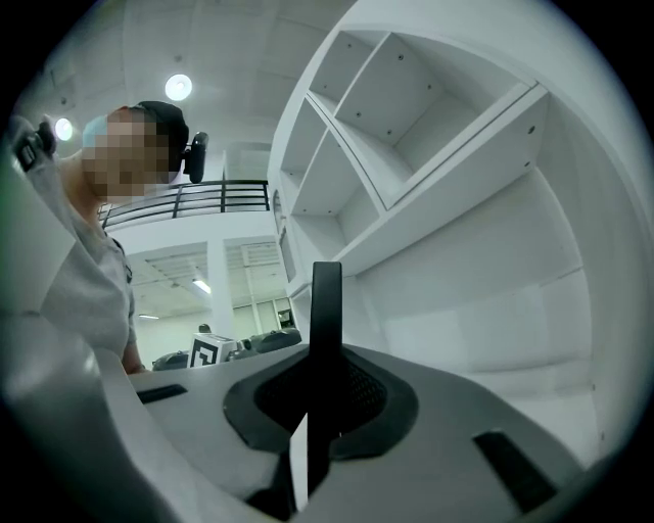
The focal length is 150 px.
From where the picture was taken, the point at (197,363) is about 0.160 m away.
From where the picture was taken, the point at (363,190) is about 0.595 m away.
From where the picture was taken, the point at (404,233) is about 0.345 m away.
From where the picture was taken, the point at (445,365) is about 0.385 m away.
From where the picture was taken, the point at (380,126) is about 0.354 m away.
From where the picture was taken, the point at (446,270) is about 0.388 m away.
